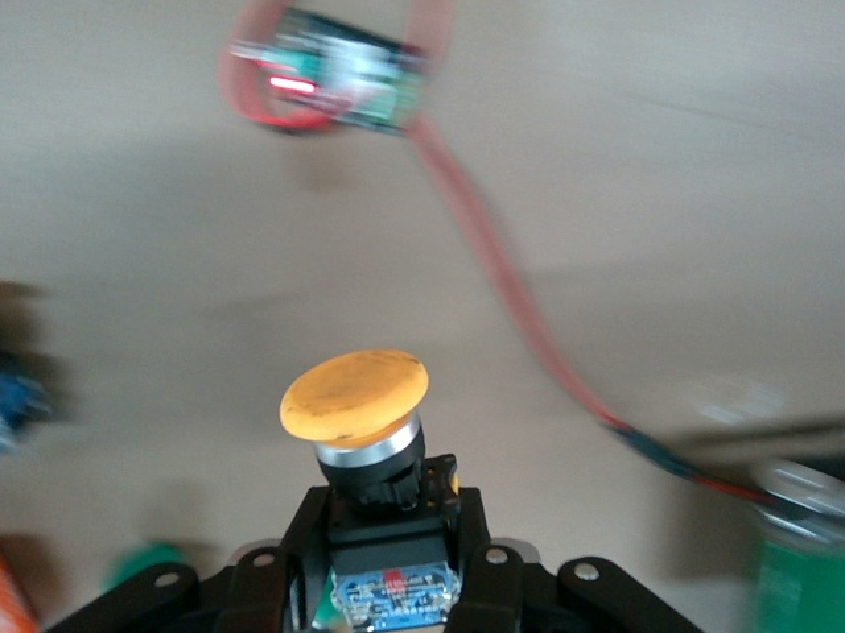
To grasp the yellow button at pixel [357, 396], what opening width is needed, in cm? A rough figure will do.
Close to 4 centimetres.
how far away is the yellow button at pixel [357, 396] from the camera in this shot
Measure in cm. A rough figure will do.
Depth: 13 centimetres.
